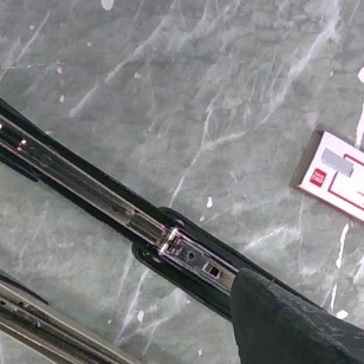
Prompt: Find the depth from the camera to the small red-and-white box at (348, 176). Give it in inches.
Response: Somewhere near 13.6in.

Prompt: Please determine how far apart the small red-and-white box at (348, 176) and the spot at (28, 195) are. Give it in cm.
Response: Looks like 20.2cm.

